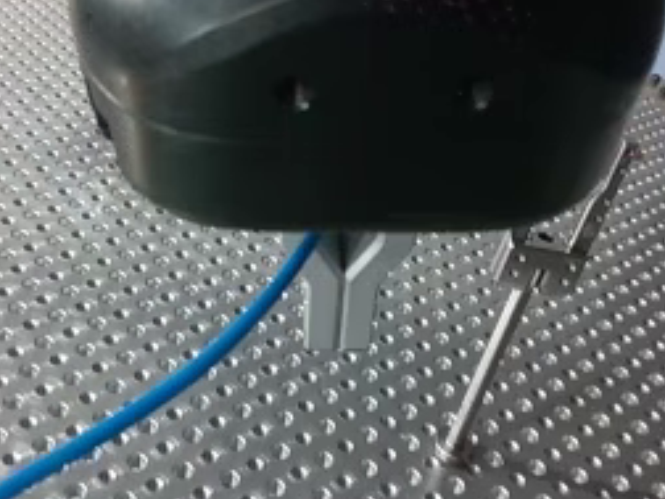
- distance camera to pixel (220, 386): 15in.
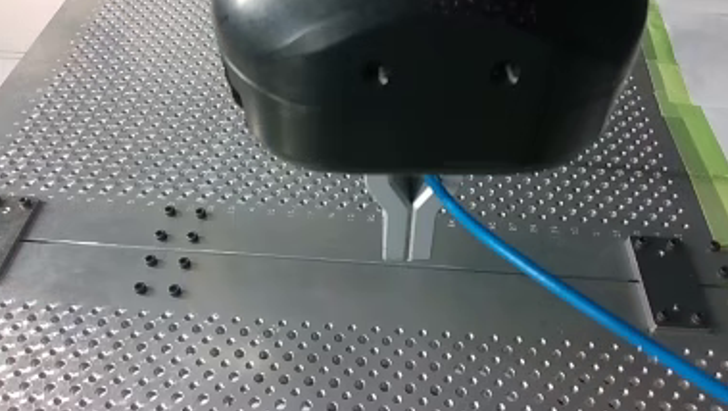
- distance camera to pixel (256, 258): 21in.
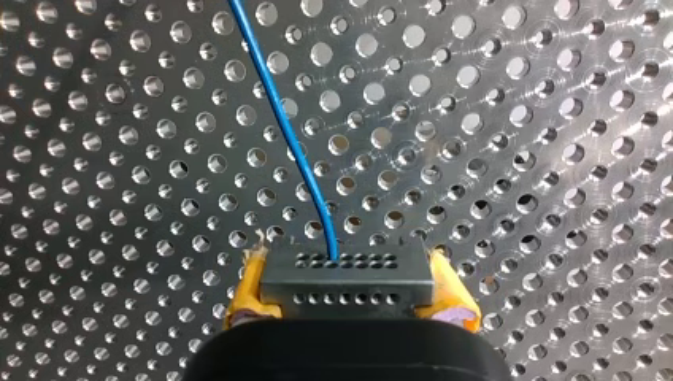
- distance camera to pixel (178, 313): 10in.
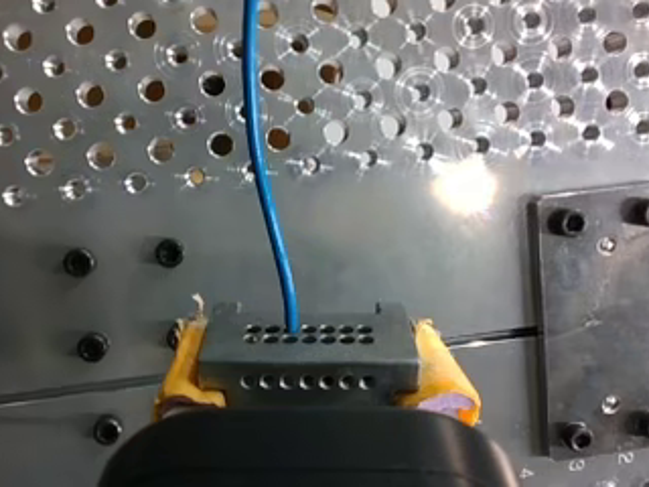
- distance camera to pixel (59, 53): 8in.
